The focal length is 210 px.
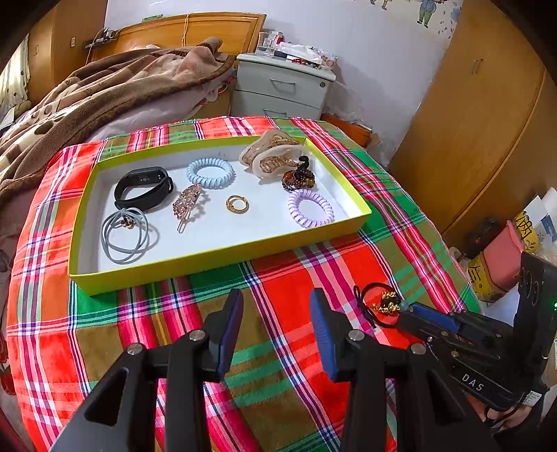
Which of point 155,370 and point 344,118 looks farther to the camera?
point 344,118

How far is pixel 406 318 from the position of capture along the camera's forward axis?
6.01 inches

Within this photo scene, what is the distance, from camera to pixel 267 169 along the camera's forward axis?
0.761 ft

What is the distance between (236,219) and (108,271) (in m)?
0.122

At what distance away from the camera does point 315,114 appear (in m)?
0.774

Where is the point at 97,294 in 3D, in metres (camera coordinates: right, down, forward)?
(-0.144, 0.045, 0.124)

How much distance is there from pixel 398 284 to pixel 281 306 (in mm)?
131

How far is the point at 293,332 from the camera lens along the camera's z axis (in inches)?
5.87

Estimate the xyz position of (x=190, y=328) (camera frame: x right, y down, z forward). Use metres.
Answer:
(-0.060, 0.063, 0.133)

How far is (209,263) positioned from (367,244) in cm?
16.1

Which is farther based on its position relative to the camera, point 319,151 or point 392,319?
point 319,151

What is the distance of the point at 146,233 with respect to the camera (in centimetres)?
15.7

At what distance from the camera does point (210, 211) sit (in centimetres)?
19.7

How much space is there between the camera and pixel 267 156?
0.730 feet

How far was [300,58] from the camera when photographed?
0.677 m

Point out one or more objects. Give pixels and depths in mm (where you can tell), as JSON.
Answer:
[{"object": "blanket", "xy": [104, 90]}, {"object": "yellow-green tray", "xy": [216, 257], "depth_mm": 150}, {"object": "black band", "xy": [143, 188]}]

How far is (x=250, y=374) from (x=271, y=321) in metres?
0.043

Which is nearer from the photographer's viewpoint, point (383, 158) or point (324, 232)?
point (324, 232)
